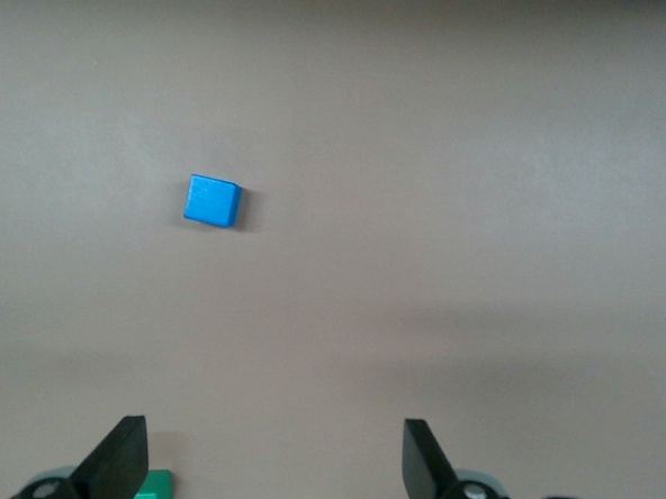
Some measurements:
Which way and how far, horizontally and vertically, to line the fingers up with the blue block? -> Left by 90mm; up by 99mm.
